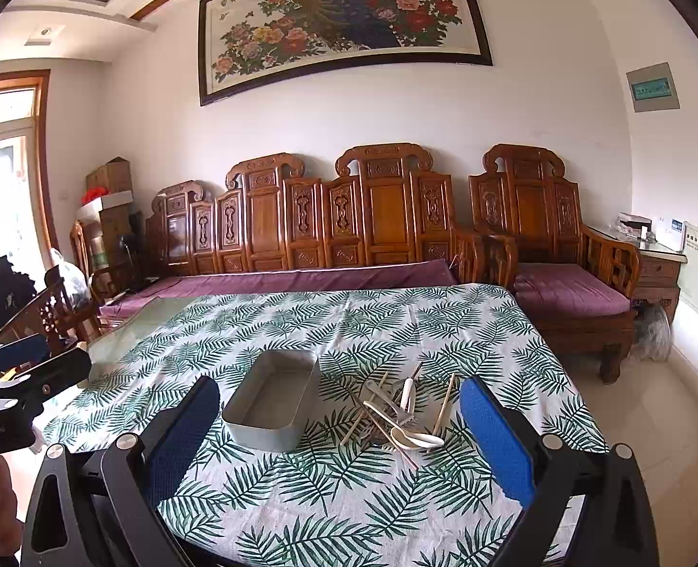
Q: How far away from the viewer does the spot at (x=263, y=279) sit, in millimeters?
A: That's 1505 millimeters.
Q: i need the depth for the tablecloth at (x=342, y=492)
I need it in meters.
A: 0.312 meters from the camera.
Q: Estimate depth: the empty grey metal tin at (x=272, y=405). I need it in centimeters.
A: Close to 47.9 centimeters.
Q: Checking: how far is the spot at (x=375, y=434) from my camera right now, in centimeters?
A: That's 40.5 centimeters.
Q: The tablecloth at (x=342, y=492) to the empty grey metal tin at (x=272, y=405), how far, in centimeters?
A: Roughly 21.8 centimeters in a straight line.
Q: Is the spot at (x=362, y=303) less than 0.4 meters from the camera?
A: no
